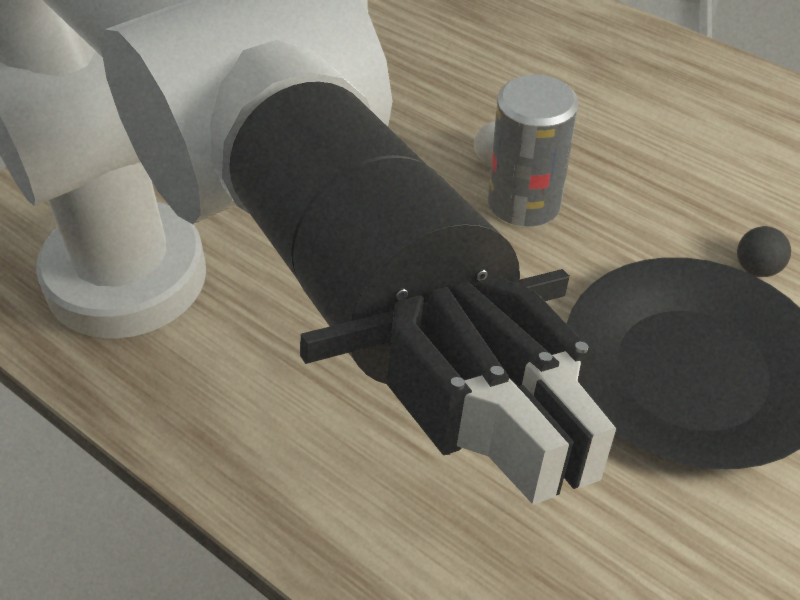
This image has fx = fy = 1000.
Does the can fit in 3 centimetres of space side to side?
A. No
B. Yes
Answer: A. No
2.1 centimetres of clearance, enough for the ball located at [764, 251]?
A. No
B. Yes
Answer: A. No
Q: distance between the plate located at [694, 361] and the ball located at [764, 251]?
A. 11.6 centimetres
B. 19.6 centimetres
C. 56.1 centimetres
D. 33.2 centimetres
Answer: A. 11.6 centimetres
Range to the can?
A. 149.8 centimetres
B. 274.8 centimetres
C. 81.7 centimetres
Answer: C. 81.7 centimetres
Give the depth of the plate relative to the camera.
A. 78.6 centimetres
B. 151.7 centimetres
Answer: A. 78.6 centimetres
